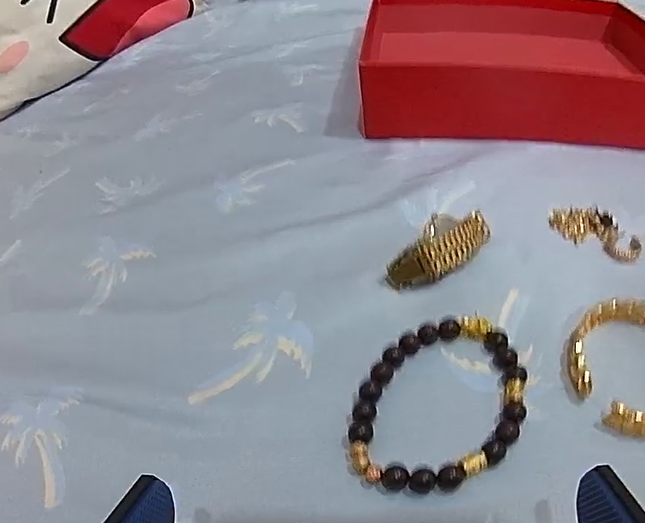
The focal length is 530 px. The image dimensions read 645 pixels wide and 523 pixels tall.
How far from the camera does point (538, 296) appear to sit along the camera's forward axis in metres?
0.20

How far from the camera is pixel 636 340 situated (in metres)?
0.17

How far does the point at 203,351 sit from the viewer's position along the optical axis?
194mm

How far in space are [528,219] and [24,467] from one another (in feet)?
0.79

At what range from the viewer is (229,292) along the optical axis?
8.57 inches

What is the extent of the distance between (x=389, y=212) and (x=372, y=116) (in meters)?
0.08

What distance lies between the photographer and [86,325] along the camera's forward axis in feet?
0.70

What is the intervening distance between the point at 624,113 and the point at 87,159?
353 mm

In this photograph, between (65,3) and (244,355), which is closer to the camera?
(244,355)

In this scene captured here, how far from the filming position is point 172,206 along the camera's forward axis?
27.7 cm

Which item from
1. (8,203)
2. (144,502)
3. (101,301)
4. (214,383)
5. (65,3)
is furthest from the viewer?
(65,3)

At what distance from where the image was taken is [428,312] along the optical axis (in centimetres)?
19.7

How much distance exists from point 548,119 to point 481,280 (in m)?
0.14

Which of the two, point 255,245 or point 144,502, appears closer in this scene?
point 144,502

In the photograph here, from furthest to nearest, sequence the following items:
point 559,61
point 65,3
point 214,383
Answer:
1. point 65,3
2. point 559,61
3. point 214,383

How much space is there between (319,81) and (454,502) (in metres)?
0.34

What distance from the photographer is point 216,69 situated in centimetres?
45.8

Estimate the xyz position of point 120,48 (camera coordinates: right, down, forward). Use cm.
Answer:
(-23.5, -25.0, 54.4)

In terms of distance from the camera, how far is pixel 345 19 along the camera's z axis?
1.679 ft

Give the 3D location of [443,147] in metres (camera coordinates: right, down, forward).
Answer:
(0.069, -0.067, 0.295)

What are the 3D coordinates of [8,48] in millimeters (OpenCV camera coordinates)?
(-332, -233, 451)

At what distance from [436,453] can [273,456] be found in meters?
0.05

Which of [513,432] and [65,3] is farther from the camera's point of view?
[65,3]
